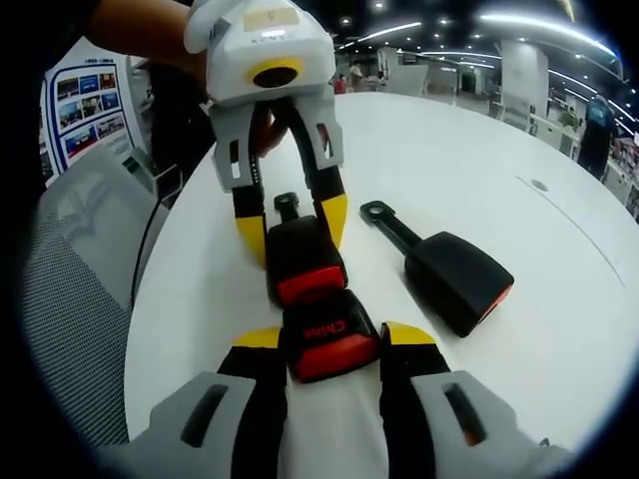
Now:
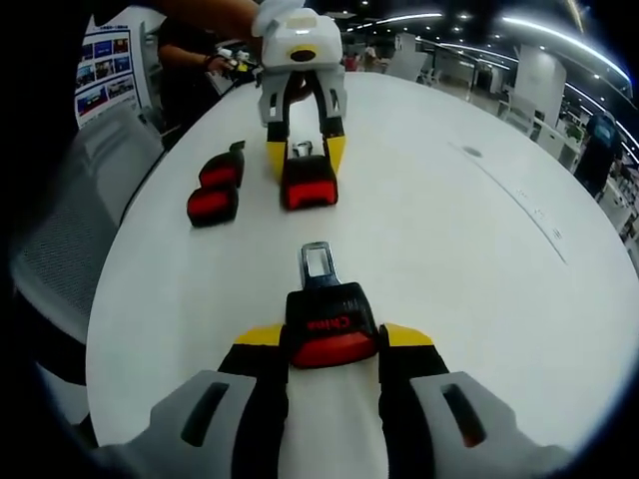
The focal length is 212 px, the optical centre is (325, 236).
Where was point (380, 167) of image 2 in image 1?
[490, 226]
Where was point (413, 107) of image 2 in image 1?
[449, 127]
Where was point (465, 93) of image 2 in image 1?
[451, 99]
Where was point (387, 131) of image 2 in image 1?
[455, 165]
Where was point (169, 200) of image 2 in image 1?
[192, 310]
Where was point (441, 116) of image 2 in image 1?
[479, 135]
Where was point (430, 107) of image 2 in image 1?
[462, 125]
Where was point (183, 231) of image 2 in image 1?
hidden
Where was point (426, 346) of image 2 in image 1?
on the gripper
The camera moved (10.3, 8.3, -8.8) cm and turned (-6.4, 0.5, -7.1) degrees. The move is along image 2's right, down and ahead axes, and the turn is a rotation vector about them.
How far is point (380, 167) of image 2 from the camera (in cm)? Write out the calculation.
Same point in image 1: (490, 226)
Lens distortion: too large to triangulate
Depth by eye ≈ 26.5 cm
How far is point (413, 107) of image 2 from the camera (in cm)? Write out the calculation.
Same point in image 1: (449, 127)
Lens distortion: too large to triangulate
Depth by eye ≈ 48.9 cm
